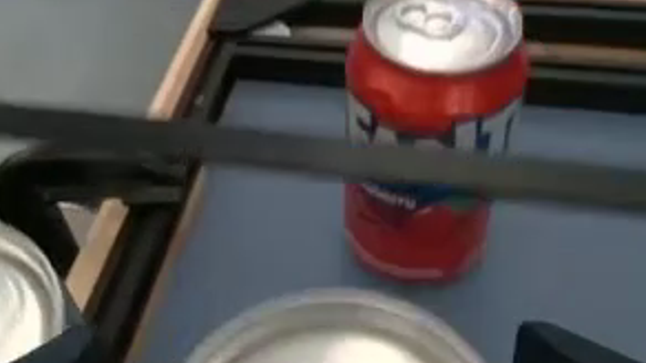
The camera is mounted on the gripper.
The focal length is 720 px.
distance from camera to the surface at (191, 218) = 35.4 centimeters
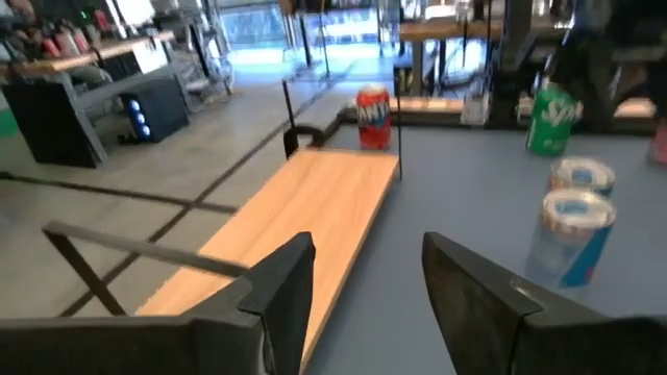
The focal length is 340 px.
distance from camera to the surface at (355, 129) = 81.6 centimeters
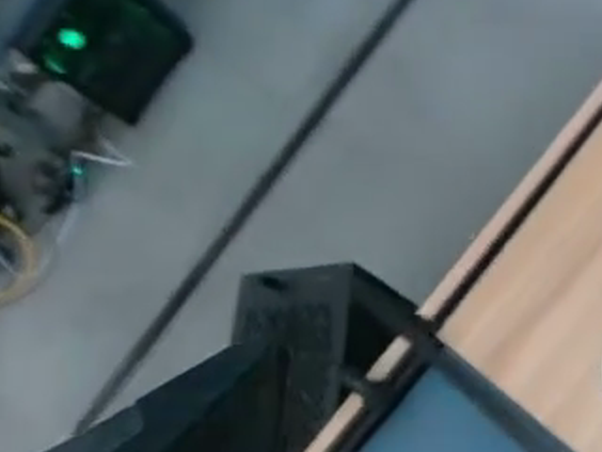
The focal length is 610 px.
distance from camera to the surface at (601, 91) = 52.4 centimeters
